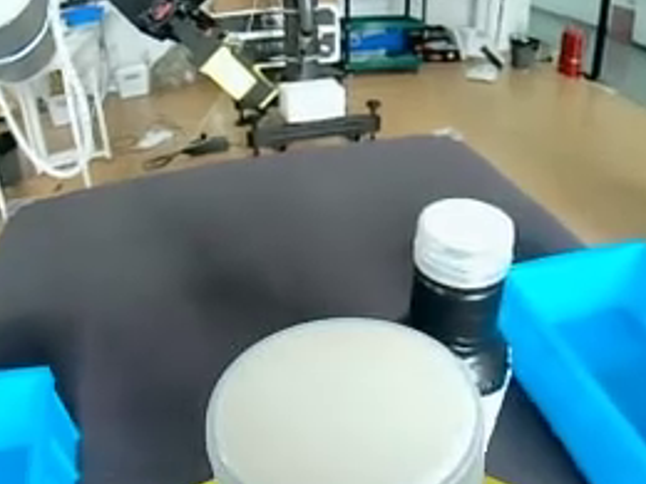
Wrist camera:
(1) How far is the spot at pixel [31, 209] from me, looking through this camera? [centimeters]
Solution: 66.2
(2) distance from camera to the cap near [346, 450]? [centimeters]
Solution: 7.0
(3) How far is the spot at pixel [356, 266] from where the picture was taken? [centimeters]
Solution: 52.4
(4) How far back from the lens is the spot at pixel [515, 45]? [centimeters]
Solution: 418.2
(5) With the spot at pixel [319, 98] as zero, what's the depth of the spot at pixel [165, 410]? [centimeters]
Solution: -220.0
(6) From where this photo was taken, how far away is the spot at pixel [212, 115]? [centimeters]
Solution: 328.6
